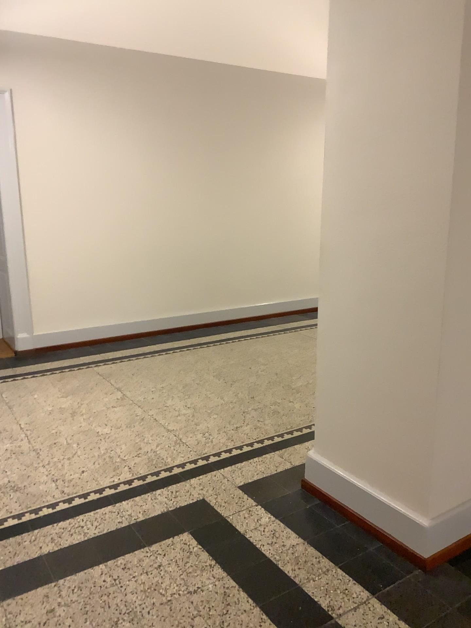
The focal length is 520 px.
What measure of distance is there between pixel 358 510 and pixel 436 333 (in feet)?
3.21

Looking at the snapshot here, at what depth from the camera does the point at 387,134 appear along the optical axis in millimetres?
2100

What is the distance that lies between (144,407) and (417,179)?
262 cm

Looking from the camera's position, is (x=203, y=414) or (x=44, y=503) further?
(x=203, y=414)

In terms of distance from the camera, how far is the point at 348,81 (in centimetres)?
227

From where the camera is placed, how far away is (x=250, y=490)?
108 inches

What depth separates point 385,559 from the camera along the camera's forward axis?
7.27ft

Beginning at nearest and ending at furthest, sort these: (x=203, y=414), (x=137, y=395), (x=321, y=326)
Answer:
1. (x=321, y=326)
2. (x=203, y=414)
3. (x=137, y=395)

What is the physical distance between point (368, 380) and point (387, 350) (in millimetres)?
193

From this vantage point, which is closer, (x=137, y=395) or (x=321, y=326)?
(x=321, y=326)

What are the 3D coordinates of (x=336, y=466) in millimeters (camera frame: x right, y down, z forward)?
(503, 787, 2590)

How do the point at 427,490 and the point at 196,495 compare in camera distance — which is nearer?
the point at 427,490

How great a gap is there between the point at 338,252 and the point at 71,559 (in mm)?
1770

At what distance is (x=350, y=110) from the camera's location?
2.27m

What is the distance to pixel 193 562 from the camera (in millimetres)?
2197

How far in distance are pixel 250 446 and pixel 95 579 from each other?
1337mm

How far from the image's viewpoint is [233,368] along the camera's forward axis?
4.80 metres

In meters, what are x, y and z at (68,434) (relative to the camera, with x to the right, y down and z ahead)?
(-1.08, 0.83, 3.40)

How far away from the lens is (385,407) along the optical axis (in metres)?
2.28

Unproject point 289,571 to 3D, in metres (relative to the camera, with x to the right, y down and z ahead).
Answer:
(0.22, 1.08, 2.14)

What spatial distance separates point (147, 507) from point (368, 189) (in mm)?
1840

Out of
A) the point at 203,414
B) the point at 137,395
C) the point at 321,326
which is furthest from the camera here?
the point at 137,395

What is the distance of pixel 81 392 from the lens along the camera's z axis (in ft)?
13.6
